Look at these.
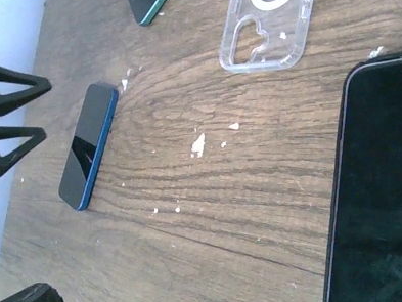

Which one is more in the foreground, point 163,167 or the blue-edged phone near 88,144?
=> I'd say point 163,167.
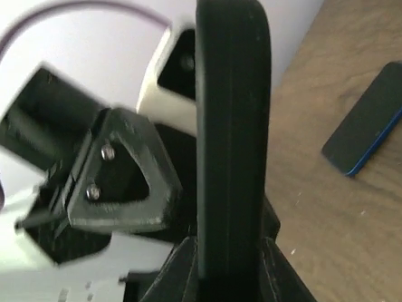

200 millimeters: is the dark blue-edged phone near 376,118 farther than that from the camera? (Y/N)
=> Y.
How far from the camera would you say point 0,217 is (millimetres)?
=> The camera is 325 millimeters from point 0,217.
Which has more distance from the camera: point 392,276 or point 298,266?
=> I think point 298,266.
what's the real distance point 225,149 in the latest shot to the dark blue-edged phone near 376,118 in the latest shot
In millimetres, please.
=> Around 394 millimeters, point to point.
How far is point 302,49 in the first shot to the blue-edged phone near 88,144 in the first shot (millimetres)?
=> I'd say 301 millimeters.
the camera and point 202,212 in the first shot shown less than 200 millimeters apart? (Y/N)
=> N.
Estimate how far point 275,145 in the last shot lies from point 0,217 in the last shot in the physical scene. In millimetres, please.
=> I get 406 millimeters.
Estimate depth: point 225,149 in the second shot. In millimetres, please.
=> Estimated at 62 millimeters.
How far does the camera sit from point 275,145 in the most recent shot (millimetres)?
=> It's roughly 587 millimeters from the lens.
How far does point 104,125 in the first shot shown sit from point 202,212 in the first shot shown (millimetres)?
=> Estimated: 197 millimeters.
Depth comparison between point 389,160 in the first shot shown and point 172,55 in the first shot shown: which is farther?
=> The more distant is point 172,55 in the first shot shown.
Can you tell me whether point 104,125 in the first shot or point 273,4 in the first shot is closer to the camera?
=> Point 273,4 in the first shot is nearer.
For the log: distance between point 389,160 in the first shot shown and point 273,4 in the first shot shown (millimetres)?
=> I get 158 millimeters.
